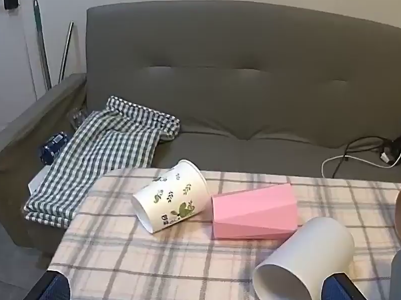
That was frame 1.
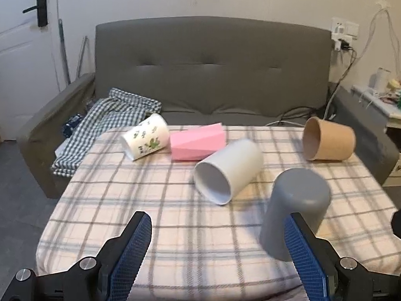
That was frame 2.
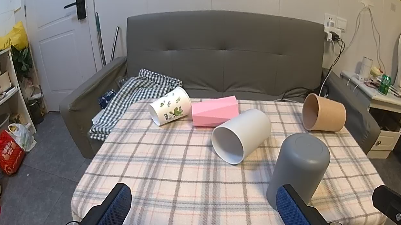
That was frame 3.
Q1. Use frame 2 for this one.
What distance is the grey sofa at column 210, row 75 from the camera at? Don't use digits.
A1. one hundred four centimetres

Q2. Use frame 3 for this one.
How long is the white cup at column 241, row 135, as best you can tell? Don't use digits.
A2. twelve centimetres

